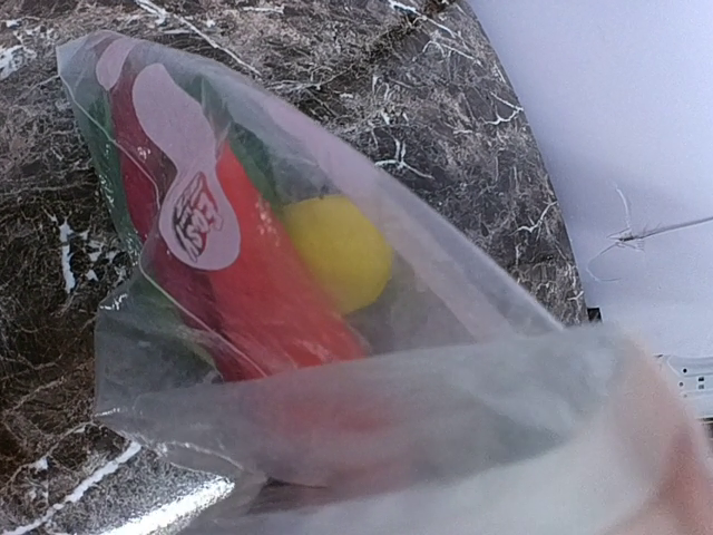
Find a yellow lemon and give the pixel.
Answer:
(334, 251)

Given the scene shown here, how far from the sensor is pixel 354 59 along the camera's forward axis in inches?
13.31

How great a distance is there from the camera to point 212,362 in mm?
137

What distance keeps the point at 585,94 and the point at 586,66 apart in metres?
0.05

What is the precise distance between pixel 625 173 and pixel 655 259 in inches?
6.55

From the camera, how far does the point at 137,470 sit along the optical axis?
0.557 ft

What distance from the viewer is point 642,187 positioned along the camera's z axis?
52.7 centimetres

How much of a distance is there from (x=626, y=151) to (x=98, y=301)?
75.9 centimetres

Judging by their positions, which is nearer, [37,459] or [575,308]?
[37,459]

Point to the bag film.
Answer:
(468, 346)

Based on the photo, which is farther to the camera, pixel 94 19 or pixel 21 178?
pixel 94 19

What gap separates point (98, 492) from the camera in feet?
0.50

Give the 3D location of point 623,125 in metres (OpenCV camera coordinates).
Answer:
(0.489, -0.254, 0.521)

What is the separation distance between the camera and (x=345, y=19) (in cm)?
34.5

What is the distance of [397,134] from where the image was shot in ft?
1.15

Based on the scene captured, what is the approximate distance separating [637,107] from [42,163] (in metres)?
0.79

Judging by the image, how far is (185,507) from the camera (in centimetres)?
18.0

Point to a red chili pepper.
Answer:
[262, 301]

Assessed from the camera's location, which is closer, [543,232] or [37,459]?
[37,459]

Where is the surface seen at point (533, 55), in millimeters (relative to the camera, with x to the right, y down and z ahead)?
(360, -414, 600)
